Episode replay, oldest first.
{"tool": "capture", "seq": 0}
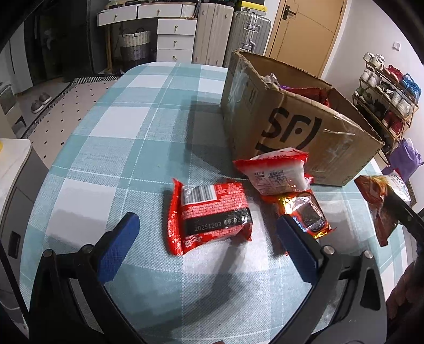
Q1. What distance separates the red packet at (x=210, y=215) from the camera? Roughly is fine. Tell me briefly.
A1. About 0.12 m from the camera.

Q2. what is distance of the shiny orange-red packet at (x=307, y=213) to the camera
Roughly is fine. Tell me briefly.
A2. I'd estimate 0.14 m.

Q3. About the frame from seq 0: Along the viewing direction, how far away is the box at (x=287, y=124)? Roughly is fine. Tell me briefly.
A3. Looks like 0.12 m.

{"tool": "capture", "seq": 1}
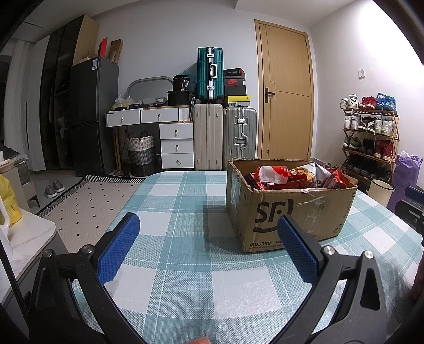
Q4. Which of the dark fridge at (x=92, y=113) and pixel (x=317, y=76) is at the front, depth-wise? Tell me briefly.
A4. It's the dark fridge at (x=92, y=113).

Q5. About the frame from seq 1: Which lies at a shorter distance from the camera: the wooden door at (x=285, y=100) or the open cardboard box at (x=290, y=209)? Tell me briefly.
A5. The open cardboard box, it seems.

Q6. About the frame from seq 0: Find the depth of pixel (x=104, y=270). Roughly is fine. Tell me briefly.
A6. About 0.06 m from the camera.

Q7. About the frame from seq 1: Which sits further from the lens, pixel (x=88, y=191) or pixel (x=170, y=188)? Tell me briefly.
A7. Looks like pixel (x=88, y=191).

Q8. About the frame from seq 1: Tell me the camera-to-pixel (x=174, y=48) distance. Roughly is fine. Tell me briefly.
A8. Looks like 1.70 m.

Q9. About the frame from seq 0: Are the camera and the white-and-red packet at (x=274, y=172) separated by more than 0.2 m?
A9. No.

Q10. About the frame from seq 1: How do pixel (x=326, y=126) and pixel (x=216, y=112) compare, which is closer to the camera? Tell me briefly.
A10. Pixel (x=216, y=112), it seems.

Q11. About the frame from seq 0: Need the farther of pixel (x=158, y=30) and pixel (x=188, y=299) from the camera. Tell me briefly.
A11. I think pixel (x=158, y=30).

